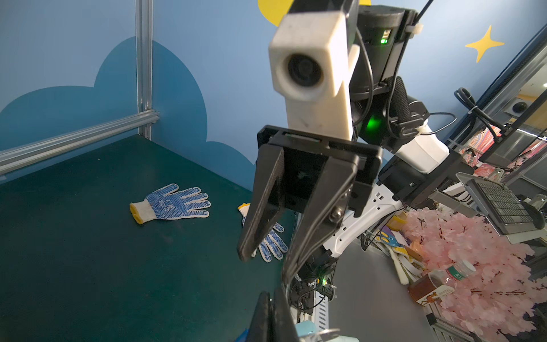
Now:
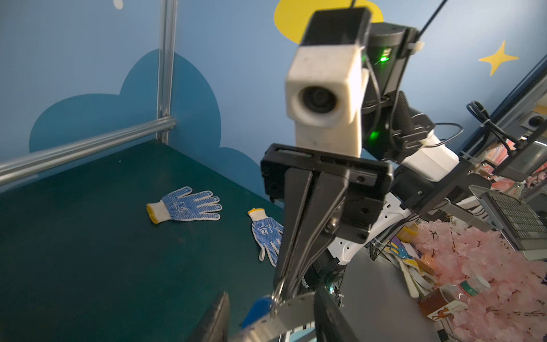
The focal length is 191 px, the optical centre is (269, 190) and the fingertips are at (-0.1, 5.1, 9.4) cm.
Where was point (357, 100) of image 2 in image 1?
[342, 73]
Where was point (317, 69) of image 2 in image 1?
[300, 36]
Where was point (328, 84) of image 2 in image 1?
[310, 51]
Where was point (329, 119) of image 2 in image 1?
[315, 92]
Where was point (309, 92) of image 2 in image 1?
[294, 62]
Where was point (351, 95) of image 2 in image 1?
[333, 62]
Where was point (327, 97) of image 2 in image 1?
[312, 68]
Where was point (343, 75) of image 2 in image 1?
[324, 40]
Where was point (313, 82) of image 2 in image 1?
[295, 48]
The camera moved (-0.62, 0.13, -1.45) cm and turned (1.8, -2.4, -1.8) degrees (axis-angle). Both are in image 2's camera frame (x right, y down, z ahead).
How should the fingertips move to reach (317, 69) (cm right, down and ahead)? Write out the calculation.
Same point in image 1: (300, 36)
Lens distortion: small
Without the rotation = (300, 36) rotated by (-1.8, 2.4, 1.8) degrees = (312, 46)
Disparity in y = 46 − 69 = -23 px
Pixels from centre = 46 − 190 = -144 px
Depth = (focal length × move down − pixels from centre × move ahead) / disparity = (191 × 0.13 − (-144) × (-1.45)) / (-23) = (24.83 − 208.8) / (-23) = -183.97 / (-23) = 8.0 cm
Right of the camera ≈ 2.0 cm
Down from the camera ≈ -4.7 cm
From the fingertips = (right, down, depth) − fingertips = (2.0, -4.7, 8.0) − (-0.1, 5.1, 9.4) = (2.1, -9.8, -1.4) cm
Between the fingers? no
